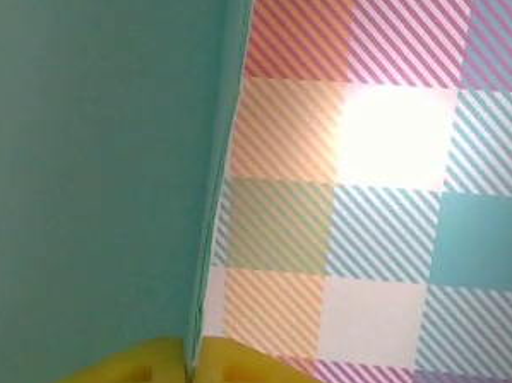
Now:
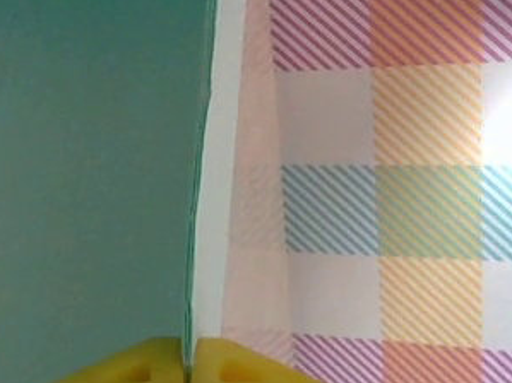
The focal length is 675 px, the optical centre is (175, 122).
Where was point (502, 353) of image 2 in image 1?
[334, 363]
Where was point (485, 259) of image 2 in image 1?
[328, 274]
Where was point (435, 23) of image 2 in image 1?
[305, 36]
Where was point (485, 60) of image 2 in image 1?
[349, 80]
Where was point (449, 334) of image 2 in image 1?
[287, 345]
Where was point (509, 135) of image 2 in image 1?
[363, 156]
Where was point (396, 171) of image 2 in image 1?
[251, 184]
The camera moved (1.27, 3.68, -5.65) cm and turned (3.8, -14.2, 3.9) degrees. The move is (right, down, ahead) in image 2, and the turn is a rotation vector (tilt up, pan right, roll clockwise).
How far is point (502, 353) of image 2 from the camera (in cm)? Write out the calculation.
Match in image 1: (334, 363)
Lens distortion: small
With the camera's turn undone = (334, 363) rotated by (-3.8, 14.2, -3.9) degrees = (554, 424)
Shift in y = 424 − 353 = 71 px
Pixels from centre = 424 − 122 = 302 px
Depth = (focal length × move down − pixels from centre × move ahead) ÷ shift = (675 × 3.68 − 302 × (-5.65)) ÷ 71 = (2484 − (-1706.3)) ÷ 71 = 4190.3 ÷ 71 = 59.0 cm
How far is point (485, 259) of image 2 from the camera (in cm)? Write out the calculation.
Match in image 1: (328, 274)
Lens distortion: small
With the camera's turn undone = (328, 274) rotated by (-3.8, 14.2, -3.9) degrees = (537, 321)
Shift in y = 321 − 259 = 62 px
Pixels from centre = 321 − 122 = 199 px
Depth = (focal length × move down − pixels from centre × move ahead) ÷ shift = (675 × 3.68 − 199 × (-5.65)) ÷ 62 = (2484 − (-1124.35)) ÷ 62 = 3608.35 ÷ 62 = 58.2 cm
